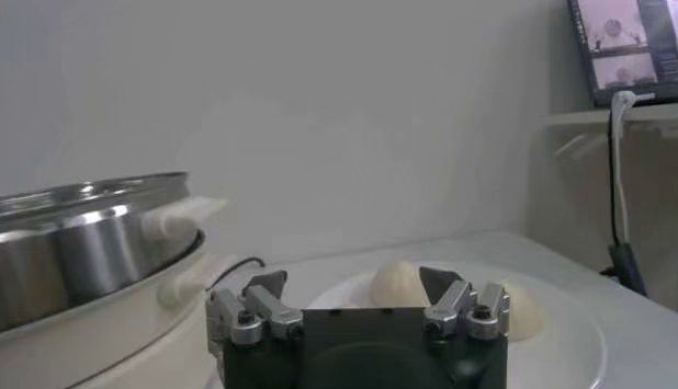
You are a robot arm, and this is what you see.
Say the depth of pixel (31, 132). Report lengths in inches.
about 23.8 inches
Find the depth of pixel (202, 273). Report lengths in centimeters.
about 31.8 centimeters
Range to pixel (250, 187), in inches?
about 25.6 inches
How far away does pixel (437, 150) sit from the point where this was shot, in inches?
about 26.8 inches
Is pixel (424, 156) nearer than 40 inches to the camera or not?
yes
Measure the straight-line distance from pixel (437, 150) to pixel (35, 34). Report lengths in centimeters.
about 69.5 centimeters
